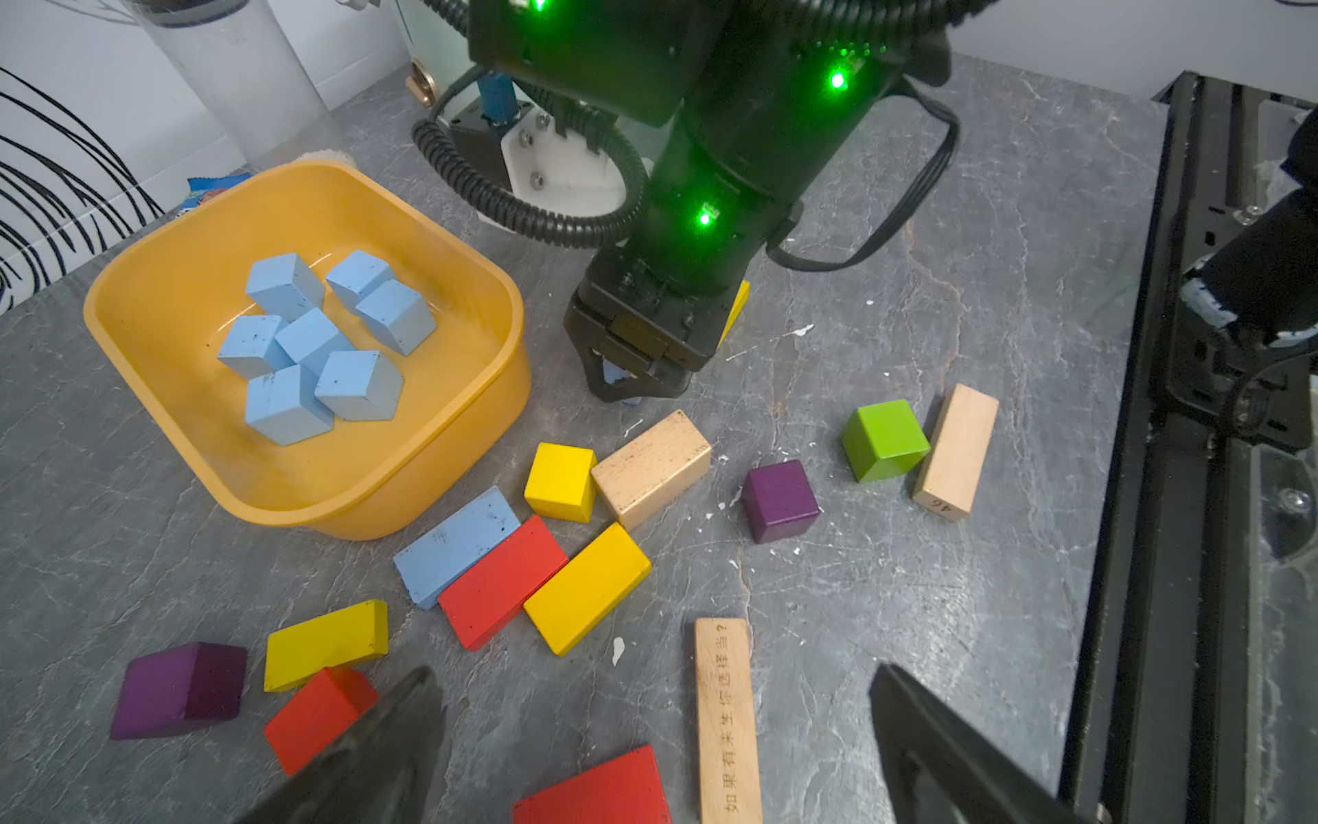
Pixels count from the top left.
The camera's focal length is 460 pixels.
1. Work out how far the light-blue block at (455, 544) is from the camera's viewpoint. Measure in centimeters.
That's 23.9 centimeters.
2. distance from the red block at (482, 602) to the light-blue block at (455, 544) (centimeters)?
They're about 3.3 centimeters apart.
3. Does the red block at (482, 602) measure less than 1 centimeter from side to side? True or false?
False
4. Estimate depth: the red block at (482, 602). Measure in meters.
Depth: 0.224 meters.
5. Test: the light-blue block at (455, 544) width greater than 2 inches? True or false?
False
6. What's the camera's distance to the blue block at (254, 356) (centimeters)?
It's 27.9 centimeters away.
